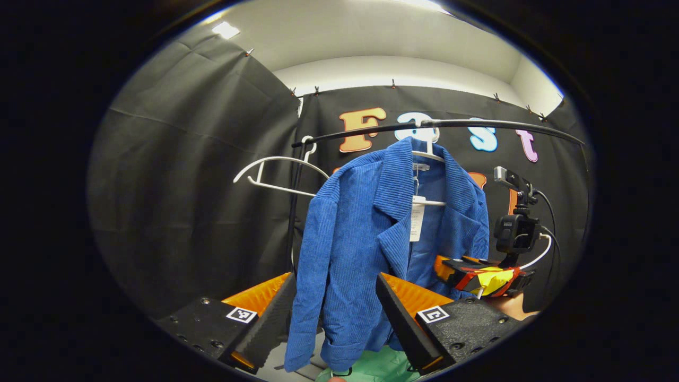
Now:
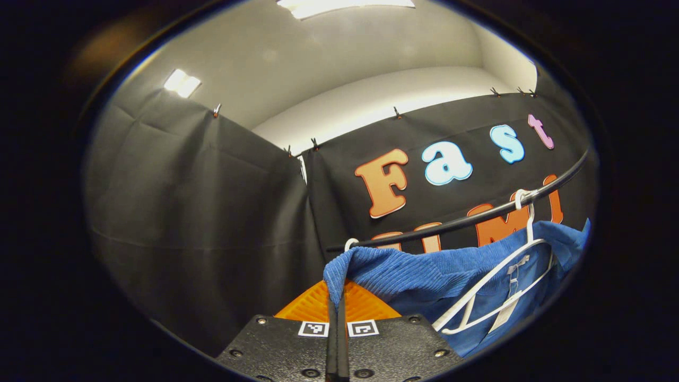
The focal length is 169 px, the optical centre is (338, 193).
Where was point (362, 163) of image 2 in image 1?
[348, 111]
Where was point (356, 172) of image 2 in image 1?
[341, 116]
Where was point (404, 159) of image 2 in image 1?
[382, 116]
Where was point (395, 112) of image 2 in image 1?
[392, 83]
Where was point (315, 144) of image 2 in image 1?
[316, 91]
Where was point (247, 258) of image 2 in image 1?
[232, 153]
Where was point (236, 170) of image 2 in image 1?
[248, 92]
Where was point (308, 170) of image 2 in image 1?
[304, 109]
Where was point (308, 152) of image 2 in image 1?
[309, 95]
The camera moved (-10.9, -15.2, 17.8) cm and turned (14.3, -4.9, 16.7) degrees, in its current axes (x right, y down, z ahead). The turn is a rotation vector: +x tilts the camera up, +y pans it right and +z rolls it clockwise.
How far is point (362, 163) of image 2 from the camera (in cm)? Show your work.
Same point in image 1: (348, 111)
Lens distortion: too large to triangulate
Depth ≈ 82.6 cm
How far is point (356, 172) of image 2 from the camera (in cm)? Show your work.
Same point in image 1: (341, 116)
Lens distortion: too large to triangulate
Depth ≈ 82.4 cm
